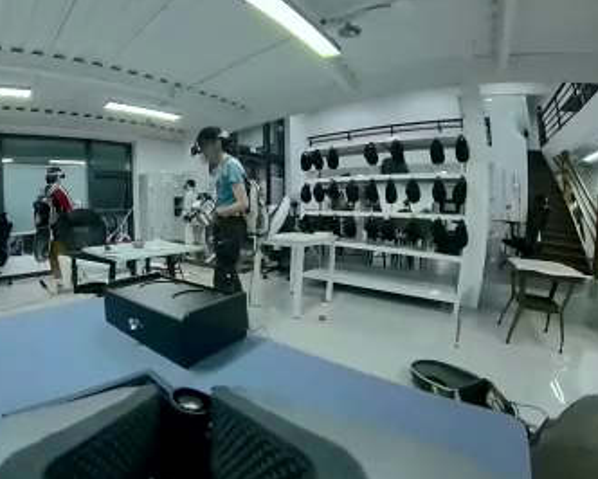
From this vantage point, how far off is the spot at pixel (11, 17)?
988 mm
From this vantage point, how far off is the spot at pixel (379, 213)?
3230 mm
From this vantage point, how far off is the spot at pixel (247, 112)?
4258 mm
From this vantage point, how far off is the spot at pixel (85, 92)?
2557 mm
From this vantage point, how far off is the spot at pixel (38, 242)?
1957 mm
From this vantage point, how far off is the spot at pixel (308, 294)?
3333 mm
